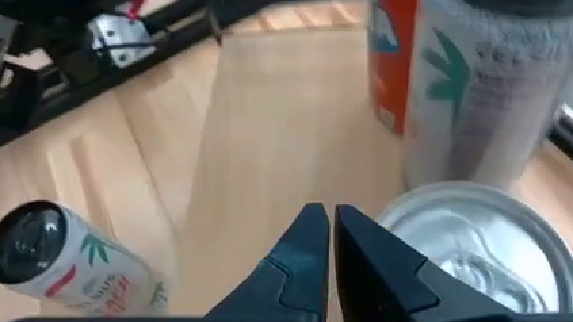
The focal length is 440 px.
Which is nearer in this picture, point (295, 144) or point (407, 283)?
point (407, 283)

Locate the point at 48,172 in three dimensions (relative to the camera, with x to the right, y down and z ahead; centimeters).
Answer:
(-26.8, 1.3, 49.9)

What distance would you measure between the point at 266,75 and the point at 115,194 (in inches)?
9.56

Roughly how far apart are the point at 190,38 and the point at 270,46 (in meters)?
0.254

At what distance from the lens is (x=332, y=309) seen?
0.230m

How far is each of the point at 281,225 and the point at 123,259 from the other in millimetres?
142

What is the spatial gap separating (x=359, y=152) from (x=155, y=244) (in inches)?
9.79

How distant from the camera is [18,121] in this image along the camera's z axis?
212 mm

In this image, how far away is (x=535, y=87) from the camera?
0.125 meters

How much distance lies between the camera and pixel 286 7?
0.565 m

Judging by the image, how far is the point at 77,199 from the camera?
0.472 m

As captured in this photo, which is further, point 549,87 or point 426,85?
point 426,85

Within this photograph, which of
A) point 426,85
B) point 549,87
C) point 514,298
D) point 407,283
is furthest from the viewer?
point 426,85

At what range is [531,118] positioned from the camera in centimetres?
14.0

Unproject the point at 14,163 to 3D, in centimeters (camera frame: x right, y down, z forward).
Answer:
(-31.7, 0.2, 51.5)

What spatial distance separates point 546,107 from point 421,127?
1.81 inches

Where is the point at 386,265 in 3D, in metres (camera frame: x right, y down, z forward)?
(0.017, 0.017, 0.072)

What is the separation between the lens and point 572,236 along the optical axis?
363 mm

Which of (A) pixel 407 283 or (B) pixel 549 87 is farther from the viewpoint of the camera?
(B) pixel 549 87

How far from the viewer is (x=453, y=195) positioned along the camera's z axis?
12.2cm

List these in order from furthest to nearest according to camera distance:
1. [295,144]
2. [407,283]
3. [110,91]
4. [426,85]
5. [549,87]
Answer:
1. [110,91]
2. [295,144]
3. [426,85]
4. [549,87]
5. [407,283]

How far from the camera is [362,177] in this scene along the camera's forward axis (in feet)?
0.866
